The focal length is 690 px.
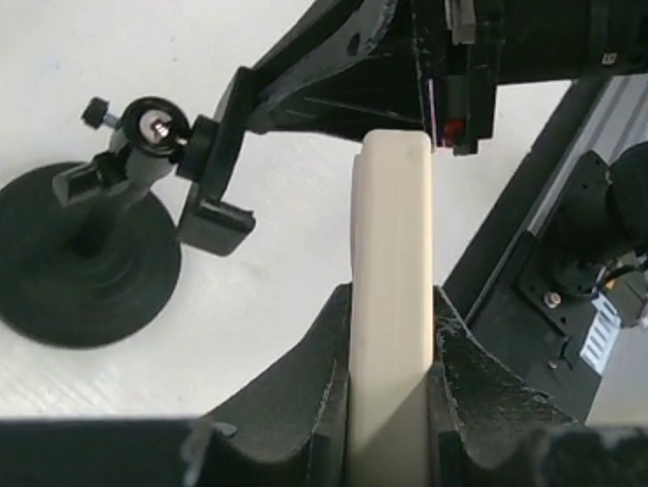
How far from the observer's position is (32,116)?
438 millimetres

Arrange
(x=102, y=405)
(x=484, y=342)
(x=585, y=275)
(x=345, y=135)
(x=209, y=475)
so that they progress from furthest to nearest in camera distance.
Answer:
1. (x=585, y=275)
2. (x=484, y=342)
3. (x=102, y=405)
4. (x=345, y=135)
5. (x=209, y=475)

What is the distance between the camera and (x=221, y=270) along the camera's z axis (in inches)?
18.11

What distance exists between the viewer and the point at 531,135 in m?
0.639

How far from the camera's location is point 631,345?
60.9 cm

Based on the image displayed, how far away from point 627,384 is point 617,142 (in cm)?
25.7

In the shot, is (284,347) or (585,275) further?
(585,275)

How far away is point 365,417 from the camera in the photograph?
0.095 m

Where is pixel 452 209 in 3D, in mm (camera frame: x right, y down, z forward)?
(108, -29, 566)

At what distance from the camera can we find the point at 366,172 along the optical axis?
0.114m

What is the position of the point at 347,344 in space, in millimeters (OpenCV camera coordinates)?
(4, 16, 107)

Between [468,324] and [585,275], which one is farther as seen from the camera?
[585,275]

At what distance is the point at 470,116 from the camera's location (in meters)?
0.240

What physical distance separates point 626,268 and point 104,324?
1.489 ft

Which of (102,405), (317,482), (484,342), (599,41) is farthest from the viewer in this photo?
(484,342)

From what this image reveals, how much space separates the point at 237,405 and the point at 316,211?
42.0 cm

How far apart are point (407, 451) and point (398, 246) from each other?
31 millimetres

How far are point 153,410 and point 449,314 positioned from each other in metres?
0.327

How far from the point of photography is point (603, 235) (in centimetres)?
55.0

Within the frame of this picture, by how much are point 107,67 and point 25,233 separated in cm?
13.3

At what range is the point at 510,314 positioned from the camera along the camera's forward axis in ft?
1.798

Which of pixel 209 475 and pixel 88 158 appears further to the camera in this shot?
pixel 88 158

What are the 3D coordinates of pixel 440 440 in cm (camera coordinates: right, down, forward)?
(1.2, 2.0, 7.0)
